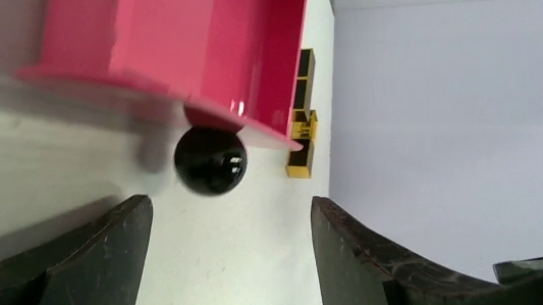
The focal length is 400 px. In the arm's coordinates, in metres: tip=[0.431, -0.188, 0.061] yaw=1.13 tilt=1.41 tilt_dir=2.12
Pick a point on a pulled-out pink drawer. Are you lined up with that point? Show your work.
Pulled-out pink drawer: at (179, 13)
Where the gripper would land if lowered straight down: (138, 203)
Error right in the picture ≈ 0.002 m
Error up in the picture ≈ 0.078 m
Picture right, in the arm's axes = (cos(yaw), sin(yaw)) = (cos(1.13), sin(1.13)) = (0.427, 0.904)
Picture up, in the arm's axes = (-sin(yaw), cos(yaw)) = (-0.904, 0.427)
Move = error right · picture right + error up · picture up = 0.002 · (0.427, 0.904) + 0.078 · (-0.904, 0.427) = (-0.070, 0.035) m
Target = tip + move = (0.431, -0.188) + (-0.070, 0.035) = (0.361, -0.153) m
Length of the move = √((-0.070)² + 0.035²) = 0.078 m
Lined up (within 0.02 m)? 0.078 ≥ 0.02, so no
